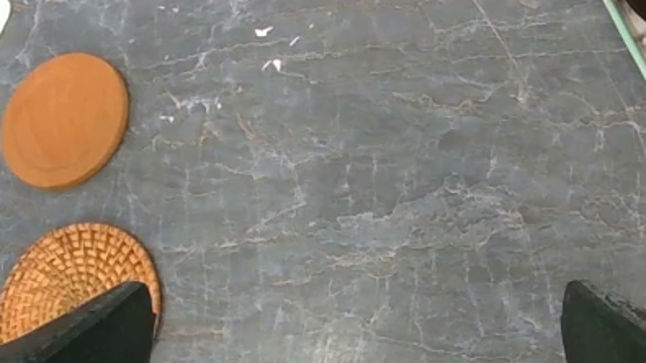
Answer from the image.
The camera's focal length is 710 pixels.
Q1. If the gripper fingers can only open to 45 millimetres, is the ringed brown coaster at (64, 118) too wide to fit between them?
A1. Yes

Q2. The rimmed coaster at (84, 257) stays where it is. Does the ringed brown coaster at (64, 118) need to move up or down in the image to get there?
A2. Down

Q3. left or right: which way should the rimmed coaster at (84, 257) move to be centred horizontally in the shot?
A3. Right

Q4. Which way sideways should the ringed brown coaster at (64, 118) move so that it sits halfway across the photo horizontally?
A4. Right

